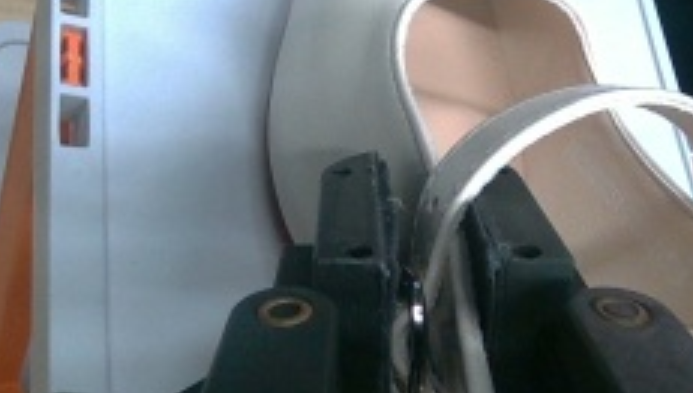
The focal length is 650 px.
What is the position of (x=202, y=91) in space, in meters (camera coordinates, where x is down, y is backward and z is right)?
(-0.022, -0.134, -0.030)

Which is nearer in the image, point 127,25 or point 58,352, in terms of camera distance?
point 58,352

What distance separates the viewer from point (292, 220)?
123 mm

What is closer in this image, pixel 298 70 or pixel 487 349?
pixel 487 349

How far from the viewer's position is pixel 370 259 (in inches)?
3.11

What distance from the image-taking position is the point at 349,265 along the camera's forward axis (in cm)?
7.9

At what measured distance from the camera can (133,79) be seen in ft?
0.409

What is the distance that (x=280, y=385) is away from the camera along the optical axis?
6.2 centimetres

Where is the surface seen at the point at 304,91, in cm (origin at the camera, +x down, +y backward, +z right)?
(-2.1, -12.8, -0.8)

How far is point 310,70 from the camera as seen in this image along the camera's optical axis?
0.424 feet

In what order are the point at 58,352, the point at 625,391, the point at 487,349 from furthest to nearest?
the point at 58,352, the point at 487,349, the point at 625,391

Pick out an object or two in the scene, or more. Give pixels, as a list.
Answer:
- white sandal (499, 130)

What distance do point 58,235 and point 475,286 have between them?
6.9 cm

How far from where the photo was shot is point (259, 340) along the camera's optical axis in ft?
0.226

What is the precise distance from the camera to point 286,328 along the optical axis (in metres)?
0.070

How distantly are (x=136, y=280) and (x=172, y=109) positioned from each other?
3.5 cm

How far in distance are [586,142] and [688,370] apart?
0.093 meters

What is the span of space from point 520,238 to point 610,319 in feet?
0.051
